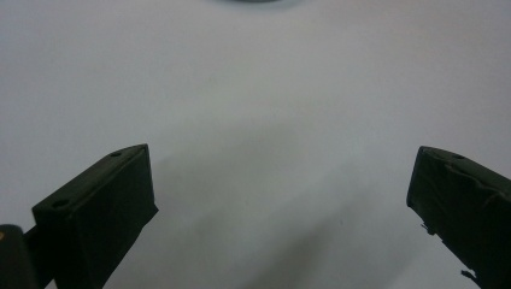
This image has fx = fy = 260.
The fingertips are 1.2 inches off the table.
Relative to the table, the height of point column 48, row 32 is 0.0 inches.
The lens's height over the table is 5.2 inches.
